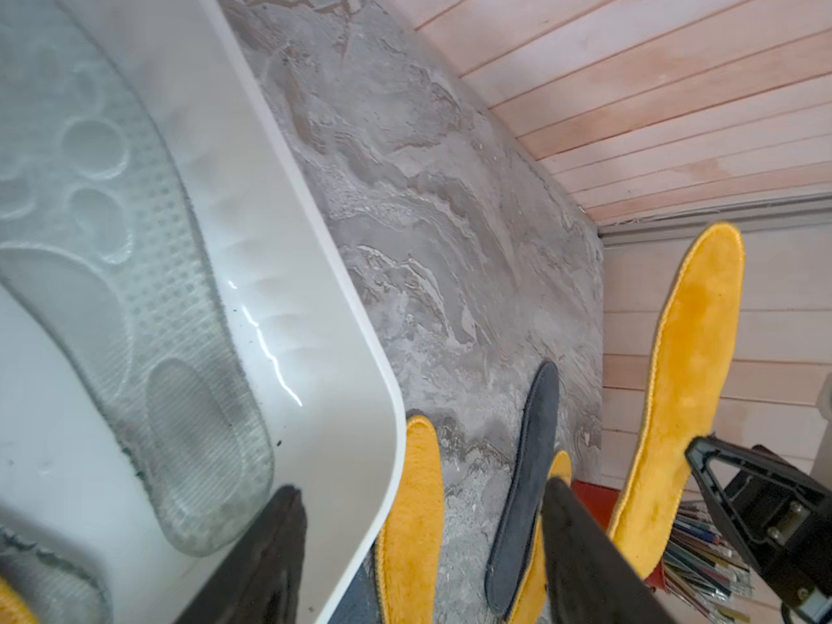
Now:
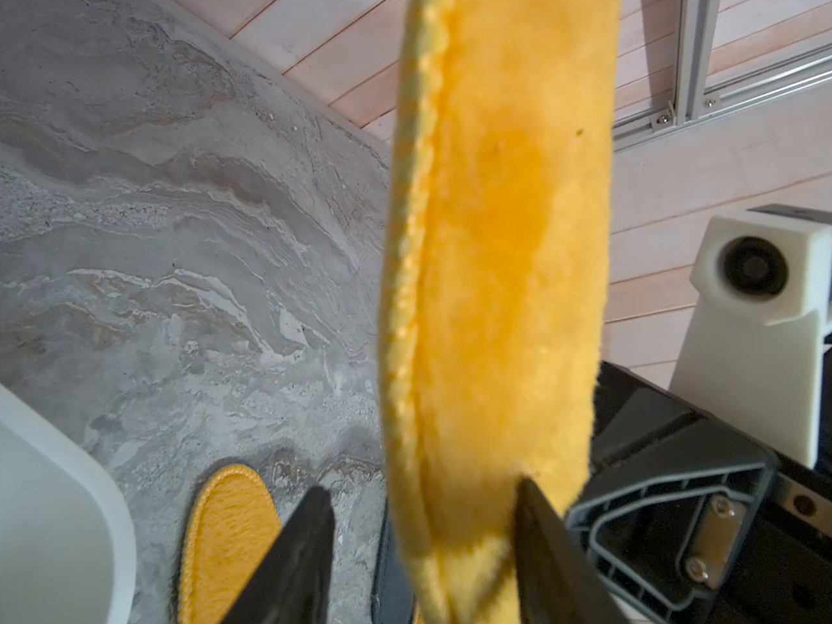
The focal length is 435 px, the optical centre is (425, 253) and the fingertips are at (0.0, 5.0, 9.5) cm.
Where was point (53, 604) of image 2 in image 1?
[353, 460]
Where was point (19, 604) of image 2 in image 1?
[329, 455]
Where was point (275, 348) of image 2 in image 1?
[456, 335]
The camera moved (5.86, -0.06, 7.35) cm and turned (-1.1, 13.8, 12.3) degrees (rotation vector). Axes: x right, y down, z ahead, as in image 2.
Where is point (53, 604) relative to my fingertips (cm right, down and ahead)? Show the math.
In image 1: (353, 460)
Lens distortion: small
With the camera's turn undone = (353, 460) rotated by (1.1, -13.8, -12.3) degrees = (290, 484)
Shift in x = 290 - 53 = 237 px
Pixels from centre = 290 - 425 = -135 px
Depth = (focal length * move right - pixels from centre * move ahead) / shift = (435 * 5.86 - (-135) * 7.35) / 237 = (2549.1 - (-992.25)) / 237 = 3541.35 / 237 = 14.9 cm
Right of the camera ≈ -12.8 cm
Down from the camera ≈ 11.3 cm
From the fingertips = (right, down, depth) - fingertips = (-12.8, 11.3, 14.9) - (0.0, 5.0, 9.5) = (-12.8, 6.3, 5.4) cm
Between the fingers? no
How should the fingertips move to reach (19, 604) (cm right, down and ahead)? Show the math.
In image 1: (329, 455)
Lens distortion: small
With the camera's turn undone = (329, 455) rotated by (1.1, -13.8, -12.3) degrees = (262, 488)
Shift in x = 262 - 19 = 243 px
Pixels from centre = 262 - 425 = -163 px
Depth = (focal length * move right - pixels from centre * move ahead) / shift = (435 * 5.86 - (-163) * 7.35) / 243 = (2549.1 - (-1198.05)) / 243 = 3747.15 / 243 = 15.4 cm
Right of the camera ≈ -14.5 cm
Down from the camera ≈ 11.7 cm
From the fingertips = (right, down, depth) - fingertips = (-14.5, 11.7, 15.4) - (0.0, 5.0, 9.5) = (-14.5, 6.7, 5.9) cm
Between the fingers? no
